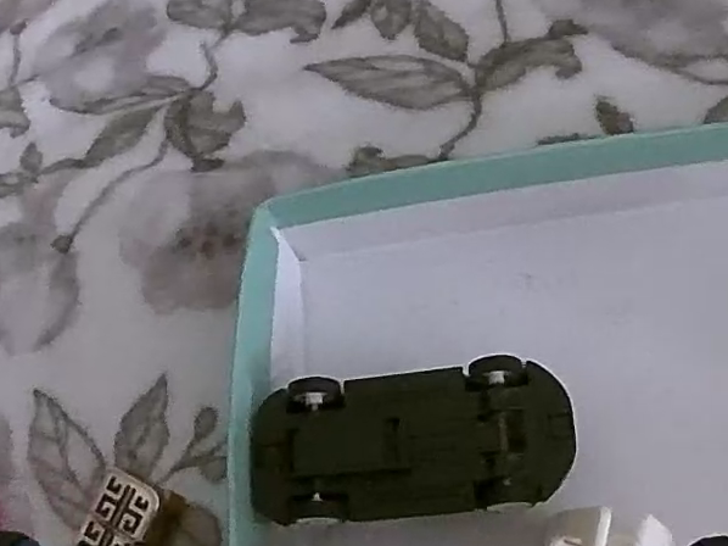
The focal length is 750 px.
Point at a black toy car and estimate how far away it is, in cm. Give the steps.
Pixel: (446, 440)
Opposite edges: (252, 460), (572, 423)
Size in the image = sqrt((572 - 252)^2 + (460 - 423)^2) = 322 px
Physical size: about 7.6 cm
Depth = focal length * physical size / size in the image = 750 * 7.6 / 322 = 17.7 cm
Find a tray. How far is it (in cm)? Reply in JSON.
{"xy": [716, 287], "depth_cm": 18.9}
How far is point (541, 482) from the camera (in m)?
0.159
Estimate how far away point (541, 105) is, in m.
0.228
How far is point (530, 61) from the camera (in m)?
0.236
